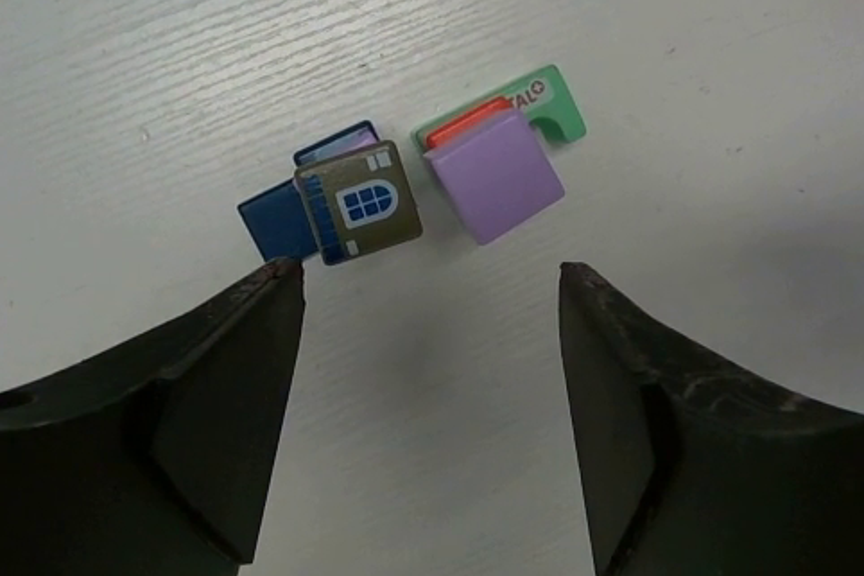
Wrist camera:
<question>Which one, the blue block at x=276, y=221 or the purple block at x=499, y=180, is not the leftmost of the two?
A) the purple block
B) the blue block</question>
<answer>A)</answer>
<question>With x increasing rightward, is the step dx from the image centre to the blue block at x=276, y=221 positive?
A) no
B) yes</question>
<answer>A)</answer>
